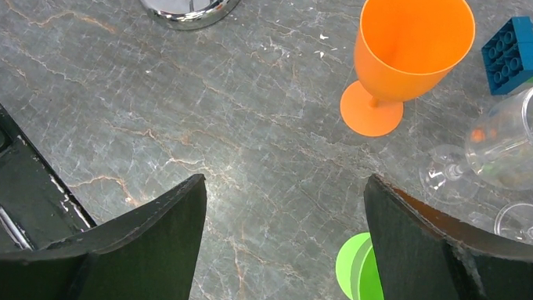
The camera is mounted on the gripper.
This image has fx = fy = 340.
Q: If sunlight bounced off a mirror at the orange foot disc at 369,121 and landed on the blue block at 510,52, which way in the frame would the reflected light travel, right or left? Return JSON.
A: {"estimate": "right"}
Q: From the camera's view, the orange goblet at 415,34 is on which side of the blue block at 510,52: left or right? Return JSON.
A: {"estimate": "left"}
Q: Seen from the wrist camera, if a straight sideways move brings the gripper against the orange foot disc at 369,121, which side of the orange foot disc at 369,121, left or right, gets touched? Return JSON.
A: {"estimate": "left"}
